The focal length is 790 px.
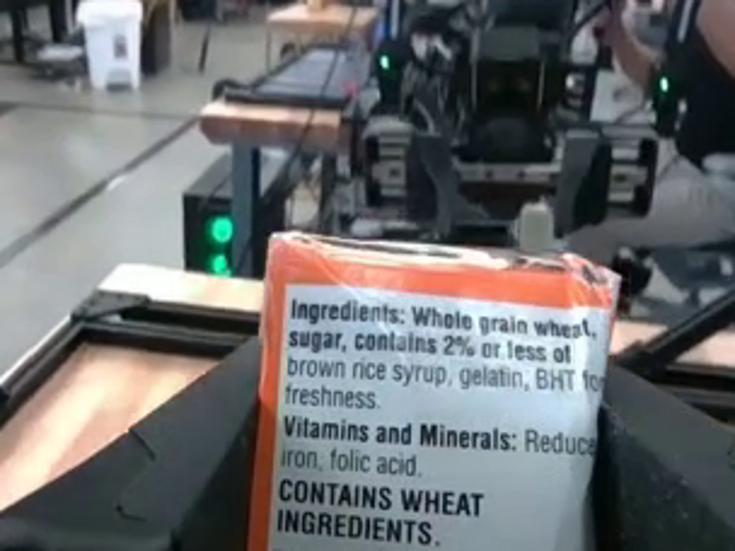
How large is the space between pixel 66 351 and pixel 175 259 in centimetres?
245.9

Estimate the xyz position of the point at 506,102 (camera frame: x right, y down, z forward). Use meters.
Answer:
(0.089, -0.112, 0.502)

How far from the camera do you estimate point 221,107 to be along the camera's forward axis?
1814 millimetres

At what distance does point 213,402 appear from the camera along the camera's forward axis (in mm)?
83

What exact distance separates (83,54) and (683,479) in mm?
6782

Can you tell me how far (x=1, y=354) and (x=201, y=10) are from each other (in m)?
4.54

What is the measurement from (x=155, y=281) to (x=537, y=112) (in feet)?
1.83

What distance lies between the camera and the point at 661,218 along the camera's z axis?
2152 mm

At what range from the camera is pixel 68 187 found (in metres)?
3.91

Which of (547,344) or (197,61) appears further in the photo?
(197,61)

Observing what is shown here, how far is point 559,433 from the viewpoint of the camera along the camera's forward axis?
82 millimetres

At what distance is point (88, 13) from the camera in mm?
5745

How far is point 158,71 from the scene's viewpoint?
21.153 ft

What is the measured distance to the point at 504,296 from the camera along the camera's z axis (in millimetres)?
84

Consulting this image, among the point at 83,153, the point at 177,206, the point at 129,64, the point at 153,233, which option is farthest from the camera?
the point at 129,64

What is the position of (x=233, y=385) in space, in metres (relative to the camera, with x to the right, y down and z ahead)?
(-0.015, 0.012, 0.088)

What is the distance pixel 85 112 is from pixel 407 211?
5306mm

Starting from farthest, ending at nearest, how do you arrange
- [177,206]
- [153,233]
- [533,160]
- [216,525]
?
[177,206], [153,233], [533,160], [216,525]

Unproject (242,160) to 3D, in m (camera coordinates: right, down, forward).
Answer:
(-0.294, -0.271, 1.825)

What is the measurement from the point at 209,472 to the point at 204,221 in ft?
7.61

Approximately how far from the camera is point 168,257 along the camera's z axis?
317.8 cm

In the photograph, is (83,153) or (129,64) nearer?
(83,153)

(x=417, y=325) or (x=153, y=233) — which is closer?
(x=417, y=325)
